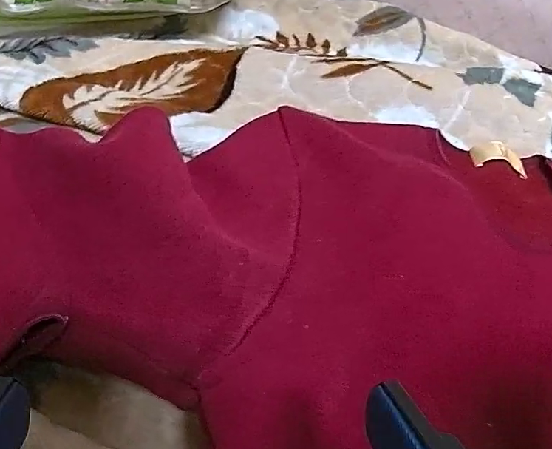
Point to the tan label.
(494, 153)
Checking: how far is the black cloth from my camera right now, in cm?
Not visible.
